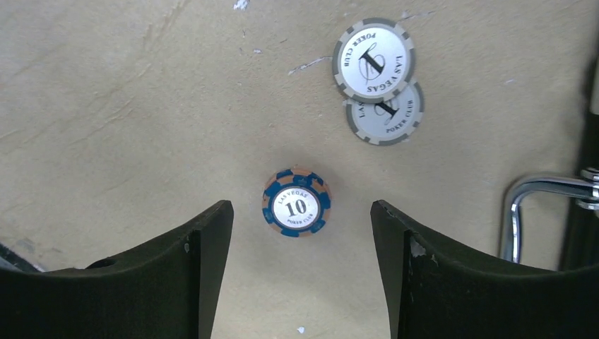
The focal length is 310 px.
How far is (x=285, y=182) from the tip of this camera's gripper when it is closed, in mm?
27

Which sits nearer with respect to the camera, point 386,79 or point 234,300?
point 386,79

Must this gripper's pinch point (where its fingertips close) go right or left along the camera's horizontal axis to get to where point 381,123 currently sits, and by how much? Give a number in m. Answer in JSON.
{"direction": "right", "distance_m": 0.042}

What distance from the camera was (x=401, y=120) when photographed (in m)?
0.160

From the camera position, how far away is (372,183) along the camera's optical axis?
0.177 m

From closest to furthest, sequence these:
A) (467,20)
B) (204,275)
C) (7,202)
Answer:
(204,275) < (467,20) < (7,202)

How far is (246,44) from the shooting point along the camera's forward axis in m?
0.154

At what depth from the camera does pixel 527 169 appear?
17.0 centimetres

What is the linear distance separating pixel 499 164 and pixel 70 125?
0.243 meters

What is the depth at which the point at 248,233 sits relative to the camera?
0.193 meters

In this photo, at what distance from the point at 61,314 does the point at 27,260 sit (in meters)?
0.226

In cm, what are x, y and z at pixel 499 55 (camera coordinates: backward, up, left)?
(-15.0, 5.9, -9.6)

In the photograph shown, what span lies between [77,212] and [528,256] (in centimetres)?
28.6

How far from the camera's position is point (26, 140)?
17.8 centimetres

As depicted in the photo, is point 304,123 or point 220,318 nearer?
point 304,123

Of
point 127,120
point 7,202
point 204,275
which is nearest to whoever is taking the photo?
point 204,275

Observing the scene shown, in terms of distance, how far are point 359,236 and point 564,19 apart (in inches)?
5.88

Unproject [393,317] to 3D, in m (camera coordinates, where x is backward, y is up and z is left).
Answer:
(-0.115, -0.054, -0.033)

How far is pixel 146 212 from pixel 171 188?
0.083ft

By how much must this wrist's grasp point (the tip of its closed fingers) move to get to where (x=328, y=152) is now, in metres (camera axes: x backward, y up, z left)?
(-0.022, 0.028, -0.014)

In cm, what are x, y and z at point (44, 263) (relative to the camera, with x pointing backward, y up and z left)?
(-21.1, -6.2, 18.2)

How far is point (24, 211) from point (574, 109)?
328 millimetres

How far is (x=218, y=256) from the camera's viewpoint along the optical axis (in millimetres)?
125

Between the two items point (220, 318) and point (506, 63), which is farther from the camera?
point (220, 318)

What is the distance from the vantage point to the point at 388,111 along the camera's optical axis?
159 millimetres

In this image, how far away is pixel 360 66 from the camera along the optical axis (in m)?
0.150

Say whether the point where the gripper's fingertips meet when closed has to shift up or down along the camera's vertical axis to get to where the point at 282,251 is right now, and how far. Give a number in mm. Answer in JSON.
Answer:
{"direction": "down", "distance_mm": 34}
